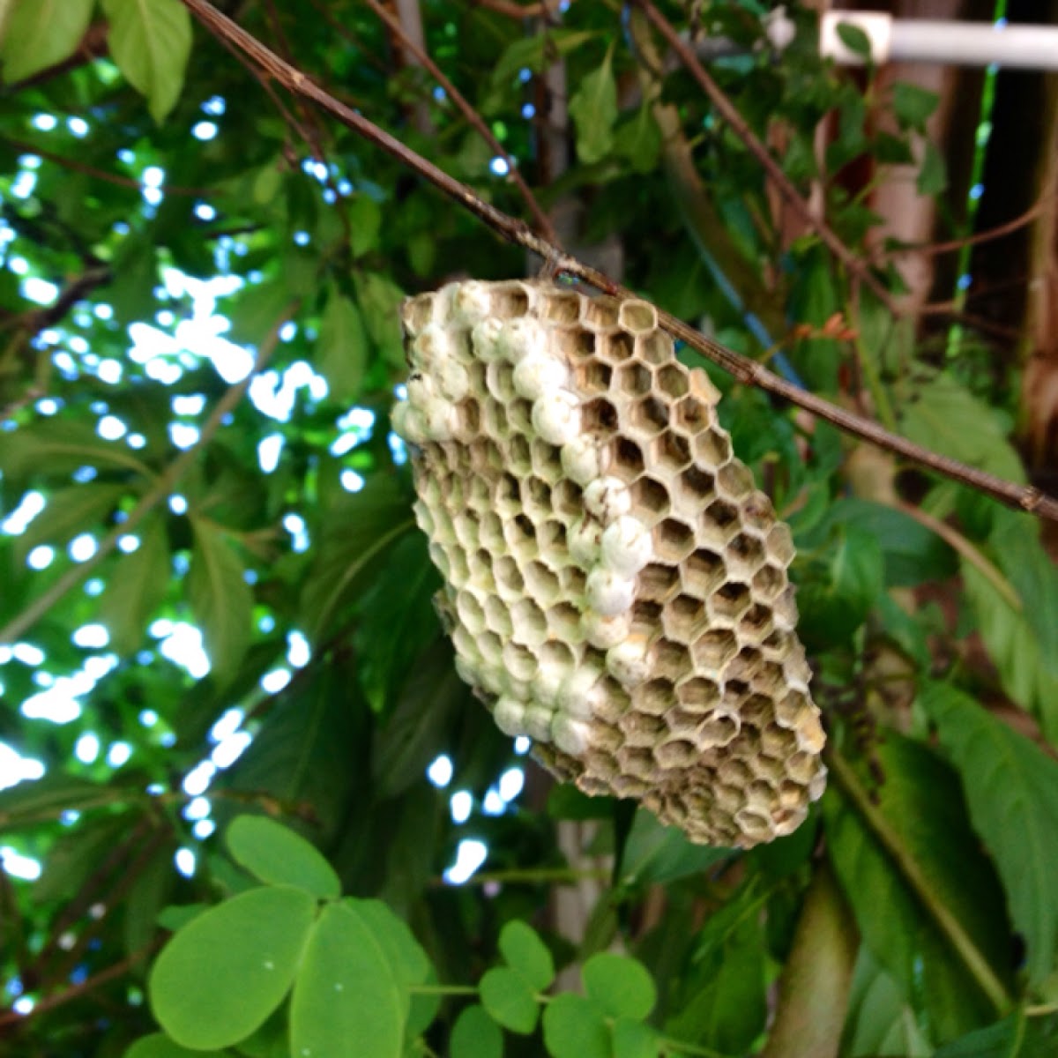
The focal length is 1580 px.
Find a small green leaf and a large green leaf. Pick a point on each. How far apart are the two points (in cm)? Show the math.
Small green leaf: pixel (219, 599), depth ≈ 64.2 cm
Large green leaf: pixel (943, 876), depth ≈ 47.9 cm
Gap in the image plane ≈ 26.3 cm
Depth gap = 64.2 − 47.9 = 16.3 cm
Total distance = √(gap in the image plane² + depth gap²) = √(26.3² + 16.3²) = 30.9 cm
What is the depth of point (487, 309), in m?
0.358
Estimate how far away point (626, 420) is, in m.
0.355
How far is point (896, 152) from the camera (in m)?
0.619
